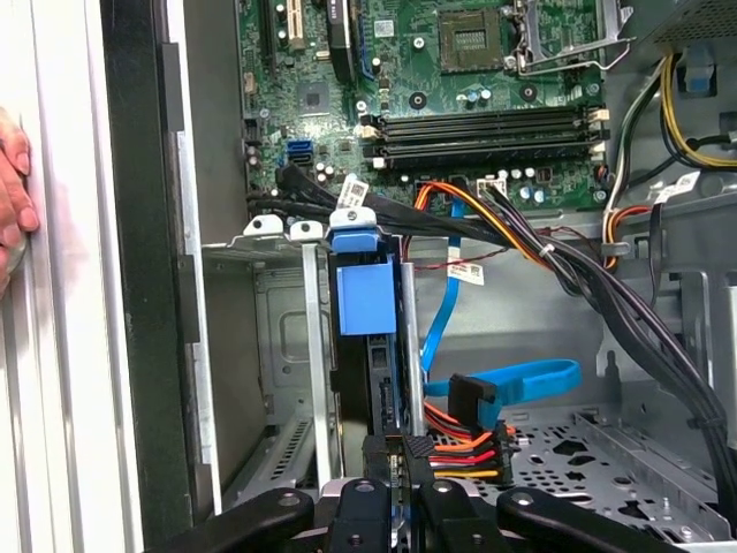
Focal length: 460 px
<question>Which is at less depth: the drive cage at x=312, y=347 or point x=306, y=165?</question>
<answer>Pretty sure it's the drive cage at x=312, y=347.</answer>
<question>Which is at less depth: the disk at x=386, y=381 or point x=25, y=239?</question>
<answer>Pretty sure it's the disk at x=386, y=381.</answer>
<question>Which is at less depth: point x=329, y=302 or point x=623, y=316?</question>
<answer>Pretty sure it's point x=329, y=302.</answer>
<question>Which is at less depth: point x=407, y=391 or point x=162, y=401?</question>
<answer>Pretty sure it's point x=162, y=401.</answer>
